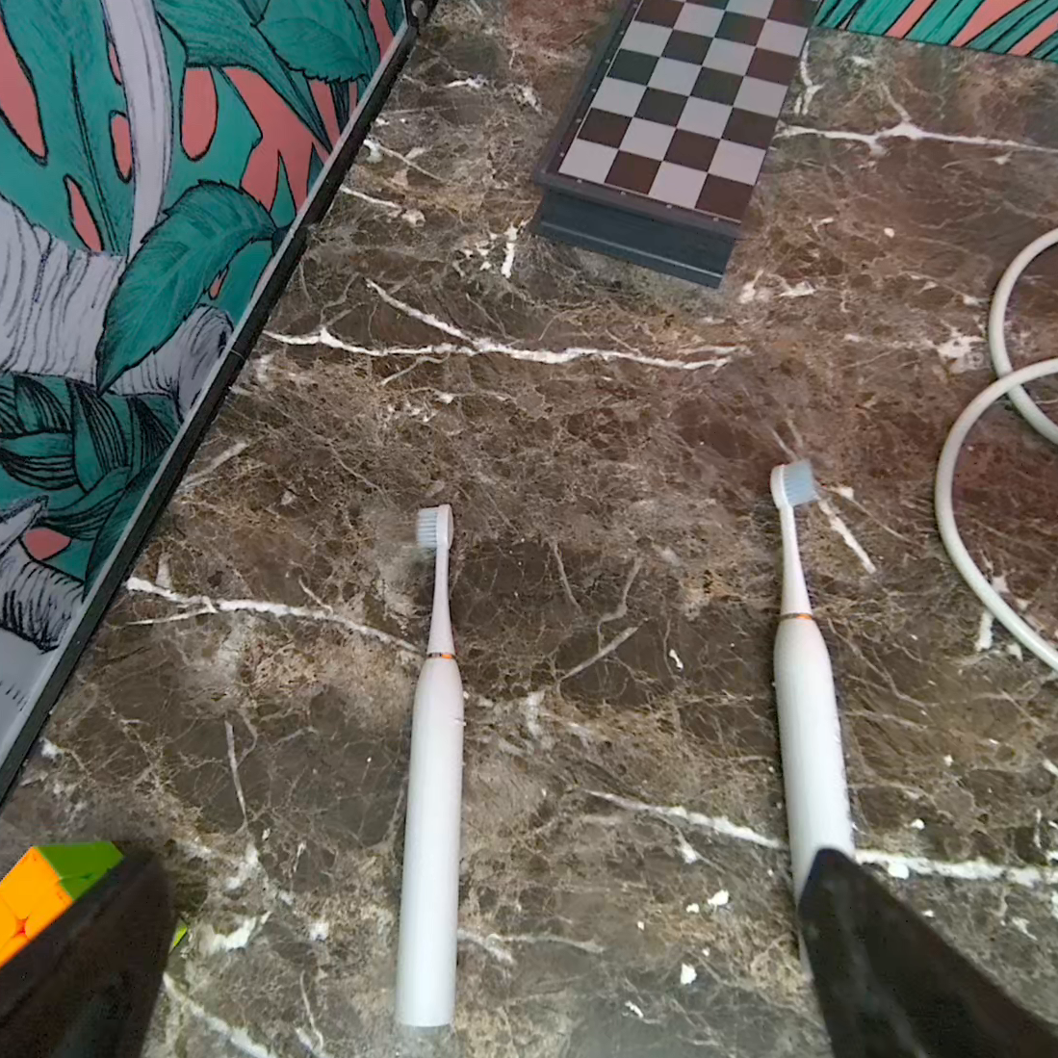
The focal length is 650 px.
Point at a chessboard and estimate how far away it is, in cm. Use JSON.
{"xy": [653, 162], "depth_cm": 38.6}
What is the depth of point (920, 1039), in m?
0.071
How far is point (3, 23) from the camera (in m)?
0.265
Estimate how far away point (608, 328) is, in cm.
39.1
